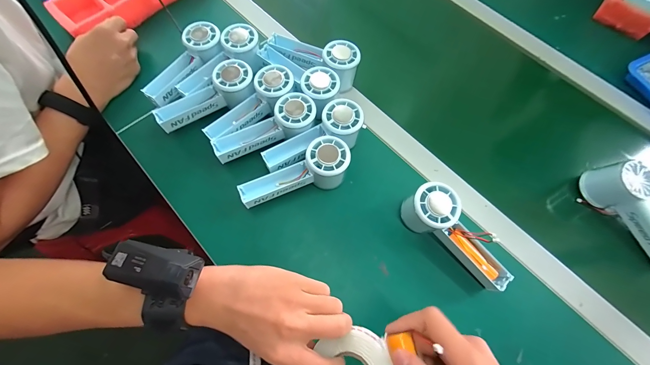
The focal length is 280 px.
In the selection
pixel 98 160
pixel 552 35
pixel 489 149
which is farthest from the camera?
pixel 489 149

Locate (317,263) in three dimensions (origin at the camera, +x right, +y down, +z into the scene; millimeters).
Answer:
(-10, 106, 366)

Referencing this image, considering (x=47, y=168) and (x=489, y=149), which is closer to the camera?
(x=47, y=168)

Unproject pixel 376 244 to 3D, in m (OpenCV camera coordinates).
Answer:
(0.069, 0.082, 0.373)

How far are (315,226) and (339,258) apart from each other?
53mm

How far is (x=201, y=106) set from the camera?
412mm

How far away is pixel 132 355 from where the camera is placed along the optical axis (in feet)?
2.51

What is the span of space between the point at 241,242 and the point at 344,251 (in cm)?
14.0

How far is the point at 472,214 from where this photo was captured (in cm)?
38.4

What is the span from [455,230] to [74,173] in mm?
630

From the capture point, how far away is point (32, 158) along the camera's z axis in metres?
0.32

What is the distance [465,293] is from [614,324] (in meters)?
0.18

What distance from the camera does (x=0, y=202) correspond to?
1.111 feet

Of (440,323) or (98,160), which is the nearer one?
(440,323)

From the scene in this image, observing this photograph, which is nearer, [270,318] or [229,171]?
[270,318]

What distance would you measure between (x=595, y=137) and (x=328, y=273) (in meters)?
0.91

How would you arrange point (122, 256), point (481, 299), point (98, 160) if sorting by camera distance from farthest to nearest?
1. point (98, 160)
2. point (481, 299)
3. point (122, 256)

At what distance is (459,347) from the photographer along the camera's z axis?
0.692 ft

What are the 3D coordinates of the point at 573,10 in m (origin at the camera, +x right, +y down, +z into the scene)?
(0.513, -0.356, 0.577)

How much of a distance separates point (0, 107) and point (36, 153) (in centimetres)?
5.9

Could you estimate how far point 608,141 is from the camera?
0.78 m

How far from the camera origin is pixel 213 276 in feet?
0.85

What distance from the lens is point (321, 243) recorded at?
0.37m
